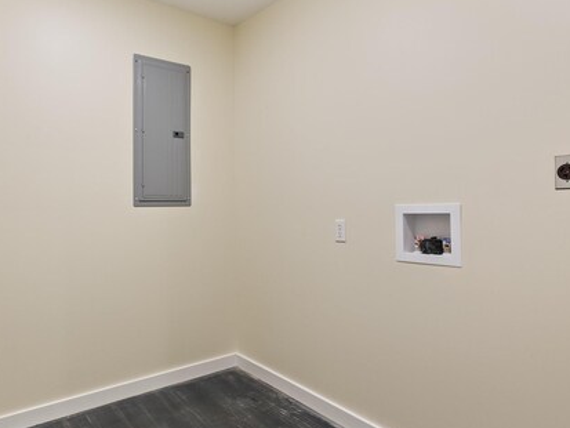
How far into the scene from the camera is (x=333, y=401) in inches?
89.2

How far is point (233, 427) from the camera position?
7.02 ft

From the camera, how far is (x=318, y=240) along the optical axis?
92.2 inches

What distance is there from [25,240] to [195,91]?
145 cm

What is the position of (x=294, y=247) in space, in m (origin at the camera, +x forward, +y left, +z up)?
(2.50, -0.05, -0.21)

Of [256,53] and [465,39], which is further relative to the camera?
[256,53]

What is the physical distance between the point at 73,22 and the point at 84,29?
7 centimetres

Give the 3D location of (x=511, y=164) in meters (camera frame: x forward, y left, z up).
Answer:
(1.56, -0.85, 0.19)

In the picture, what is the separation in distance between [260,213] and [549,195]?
1.70 m

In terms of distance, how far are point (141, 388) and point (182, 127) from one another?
1732 mm

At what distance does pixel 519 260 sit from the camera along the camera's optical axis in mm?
1546

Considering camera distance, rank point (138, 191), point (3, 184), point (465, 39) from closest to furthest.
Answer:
point (465, 39) → point (3, 184) → point (138, 191)

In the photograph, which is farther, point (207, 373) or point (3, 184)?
point (207, 373)

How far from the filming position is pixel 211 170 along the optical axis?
284 cm

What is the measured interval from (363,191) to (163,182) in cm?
132

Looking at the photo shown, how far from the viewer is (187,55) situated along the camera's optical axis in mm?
2685

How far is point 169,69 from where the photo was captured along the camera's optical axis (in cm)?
259

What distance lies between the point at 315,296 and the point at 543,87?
1.50 m

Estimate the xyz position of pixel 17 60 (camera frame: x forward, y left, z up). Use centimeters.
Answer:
(201, 146, 84)

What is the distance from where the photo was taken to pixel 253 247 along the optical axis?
9.27 ft

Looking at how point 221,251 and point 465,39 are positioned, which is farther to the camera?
point 221,251

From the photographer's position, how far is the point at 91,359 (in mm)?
2296

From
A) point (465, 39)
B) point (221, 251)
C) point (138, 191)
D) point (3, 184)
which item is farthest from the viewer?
point (221, 251)
